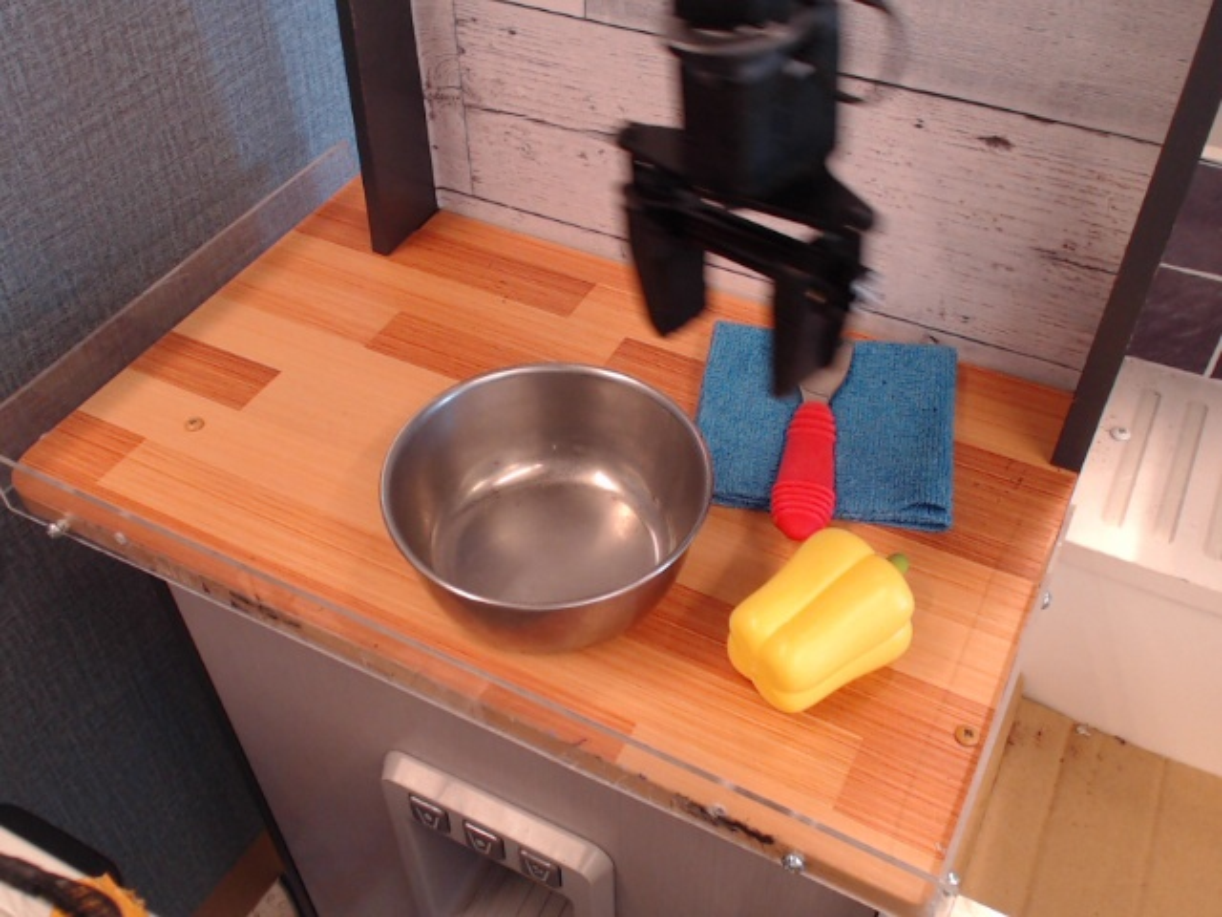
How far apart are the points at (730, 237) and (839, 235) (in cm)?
4.4
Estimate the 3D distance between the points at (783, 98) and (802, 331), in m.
0.07
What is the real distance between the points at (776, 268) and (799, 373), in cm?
3.7
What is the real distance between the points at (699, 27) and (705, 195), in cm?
5.1
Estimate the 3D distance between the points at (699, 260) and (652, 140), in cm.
4.8
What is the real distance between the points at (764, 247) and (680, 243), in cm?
5.3
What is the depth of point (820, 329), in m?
0.37
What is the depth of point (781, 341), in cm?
36.3
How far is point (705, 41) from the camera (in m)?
0.33
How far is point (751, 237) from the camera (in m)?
0.37
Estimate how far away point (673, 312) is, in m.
0.41
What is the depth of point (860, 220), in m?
0.33
